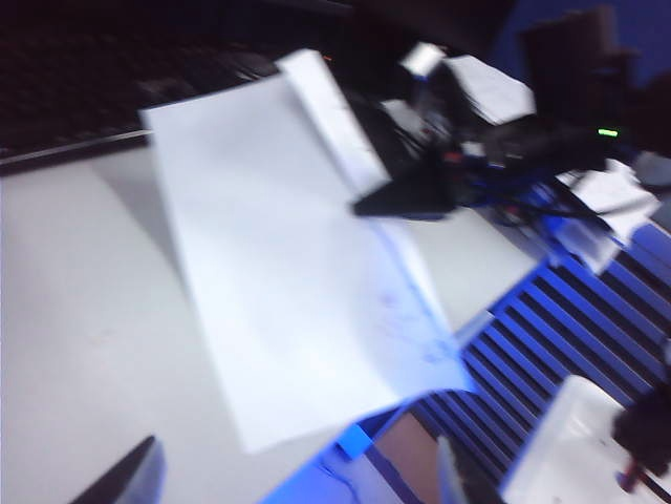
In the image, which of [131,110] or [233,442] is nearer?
[233,442]

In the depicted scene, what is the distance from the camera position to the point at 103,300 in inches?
13.38

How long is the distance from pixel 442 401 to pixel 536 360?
0.911 feet

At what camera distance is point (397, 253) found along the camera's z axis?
0.381 m

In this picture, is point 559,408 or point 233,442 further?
point 559,408

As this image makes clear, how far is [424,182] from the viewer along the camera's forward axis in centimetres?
35.9

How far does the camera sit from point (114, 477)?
8.0cm

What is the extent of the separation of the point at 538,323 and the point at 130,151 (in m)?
0.872

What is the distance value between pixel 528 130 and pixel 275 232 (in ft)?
0.675

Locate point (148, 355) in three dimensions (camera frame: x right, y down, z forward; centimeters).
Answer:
(-13.3, 6.9, 32.4)

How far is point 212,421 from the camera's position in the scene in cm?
30.9

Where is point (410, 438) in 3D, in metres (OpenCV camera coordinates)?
(0.166, 0.465, 1.199)

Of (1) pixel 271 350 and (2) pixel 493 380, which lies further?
(2) pixel 493 380

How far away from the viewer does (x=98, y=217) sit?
39.3cm

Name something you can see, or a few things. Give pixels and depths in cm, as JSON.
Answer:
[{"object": "paper", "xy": [284, 285], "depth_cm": 37.7}]

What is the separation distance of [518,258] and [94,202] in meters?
0.517

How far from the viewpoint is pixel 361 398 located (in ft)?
1.183

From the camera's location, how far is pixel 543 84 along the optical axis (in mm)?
349
